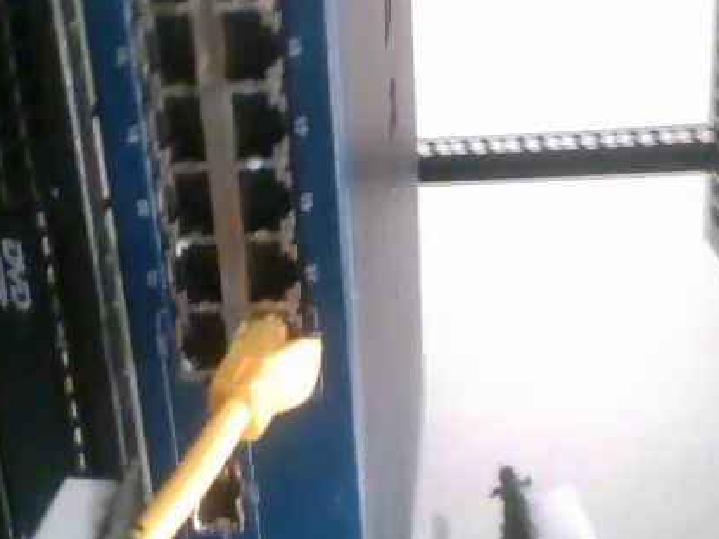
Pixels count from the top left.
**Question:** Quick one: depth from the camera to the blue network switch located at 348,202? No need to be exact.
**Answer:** Roughly 20 centimeters from the viewpoint.

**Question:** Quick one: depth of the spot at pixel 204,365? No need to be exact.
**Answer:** Roughly 21 centimeters from the viewpoint.

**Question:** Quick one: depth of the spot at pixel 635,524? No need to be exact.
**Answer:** Roughly 461 centimeters from the viewpoint.

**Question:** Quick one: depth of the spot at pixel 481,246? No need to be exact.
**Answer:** Roughly 260 centimeters from the viewpoint.

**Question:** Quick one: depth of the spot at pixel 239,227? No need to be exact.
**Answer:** Roughly 20 centimeters from the viewpoint.

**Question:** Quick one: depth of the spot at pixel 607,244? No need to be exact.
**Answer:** Roughly 320 centimeters from the viewpoint.

